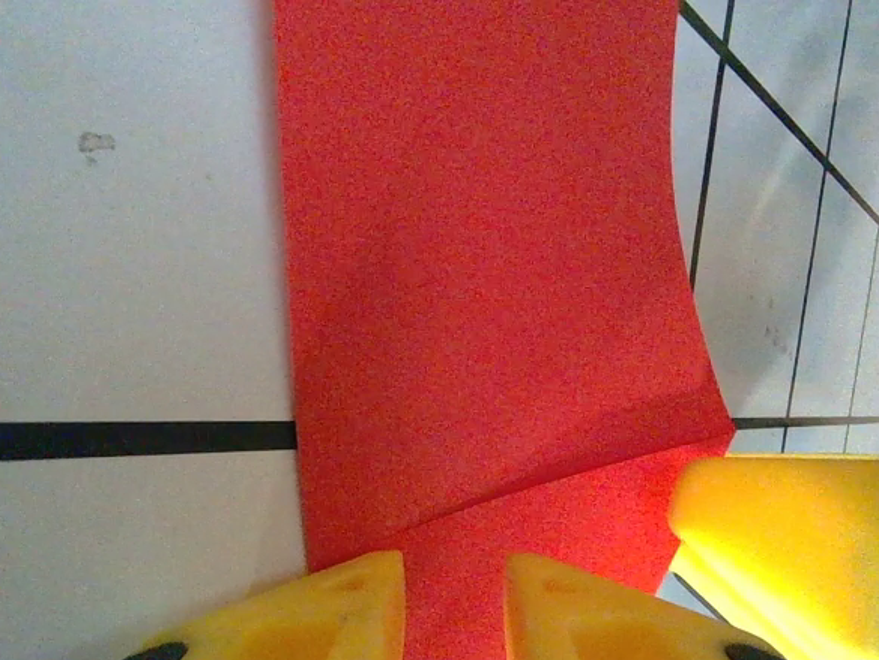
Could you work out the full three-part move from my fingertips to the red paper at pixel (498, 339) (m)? Right 0.008 meters, up 0.029 meters, forward 0.029 meters
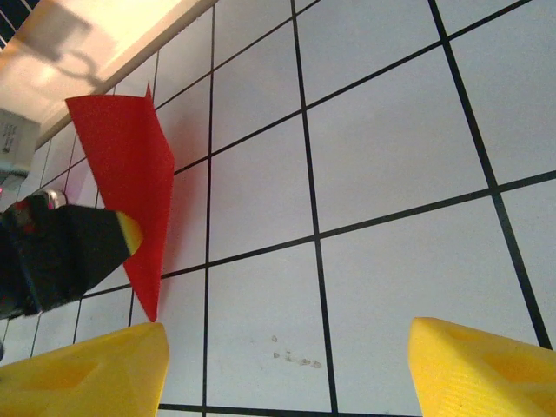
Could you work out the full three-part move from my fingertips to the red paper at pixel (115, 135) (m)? Left 0.131 meters, up 0.006 meters, forward 0.200 meters
